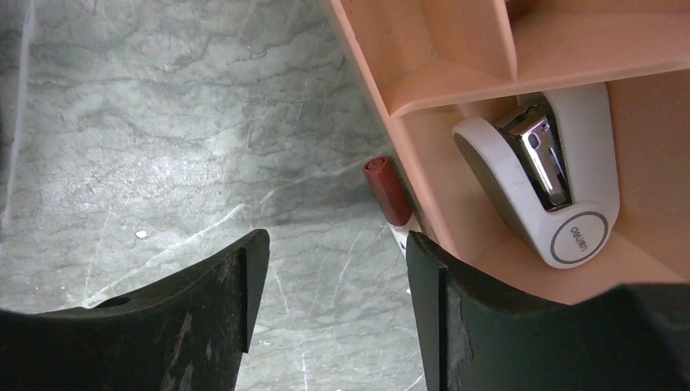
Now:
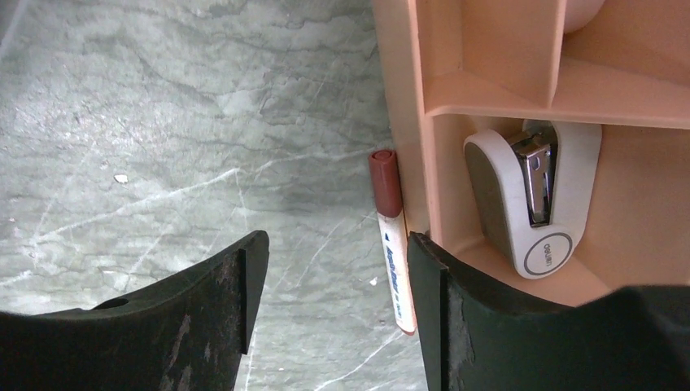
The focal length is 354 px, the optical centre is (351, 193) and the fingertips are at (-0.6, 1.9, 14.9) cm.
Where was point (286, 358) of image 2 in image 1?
[341, 378]
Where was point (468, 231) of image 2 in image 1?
[488, 225]
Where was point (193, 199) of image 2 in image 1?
[209, 241]
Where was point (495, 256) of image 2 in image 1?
[524, 248]
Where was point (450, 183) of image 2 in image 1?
[451, 179]
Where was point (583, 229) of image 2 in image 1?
[617, 202]
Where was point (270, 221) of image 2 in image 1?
[287, 248]
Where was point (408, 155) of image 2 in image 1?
[397, 160]
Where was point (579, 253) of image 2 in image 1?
[623, 230]
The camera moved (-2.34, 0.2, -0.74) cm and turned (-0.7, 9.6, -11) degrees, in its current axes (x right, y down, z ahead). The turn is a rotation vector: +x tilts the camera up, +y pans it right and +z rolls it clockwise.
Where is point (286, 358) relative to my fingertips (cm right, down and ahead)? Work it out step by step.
Match in image 1: (341, 378)
Lens distortion: small
With the camera's turn undone = (341, 378) rotated by (0.7, -9.6, 11) degrees = (246, 366)
Disparity in x = 246 - 286 = -40 px
Pixels from centre = 246 - 351 = -105 px
Depth = (focal length × move right - pixels from centre × move ahead) / disparity = (354 × (-2.34) - (-105) × (-0.74)) / (-40) = (-828.36 - 77.7) / (-40) = -906.06 / (-40) = 22.7 cm
Right of the camera = (x - centre x) × depth / focal length = (286 - 351) × 22.7 / 354 = -4.2 cm
Down from the camera = (y - centre y) × depth / focal length = (358 - 193) × 22.7 / 354 = 10.6 cm
From the fingertips = (right, down, depth) - fingertips = (-4.2, 10.6, 22.7) - (-0.6, 1.9, 14.9) = (-3.6, 8.7, 7.8) cm
Between the fingers? no
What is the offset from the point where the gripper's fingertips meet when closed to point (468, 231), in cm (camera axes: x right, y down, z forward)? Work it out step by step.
Match in image 1: (488, 225)
Lens distortion: small
With the camera's turn undone = (488, 225) rotated by (0.7, -9.6, 11) degrees = (416, 238)
Disparity in x = 416 - 468 = -52 px
Pixels from centre = 416 - 351 = 65 px
Depth = (focal length × move right - pixels from centre × move ahead) / disparity = (354 × (-2.34) - 65 × (-0.74)) / (-52) = (-828.36 - (-48.1)) / (-52) = -780.26 / (-52) = 15.0 cm
Right of the camera = (x - centre x) × depth / focal length = (468 - 351) × 15.0 / 354 = 5.0 cm
Down from the camera = (y - centre y) × depth / focal length = (231 - 193) × 15.0 / 354 = 1.6 cm
From the fingertips = (right, down, depth) - fingertips = (5.0, 1.6, 15.0) - (-0.6, 1.9, 14.9) = (5.6, -0.3, 0.1) cm
Between the fingers? no
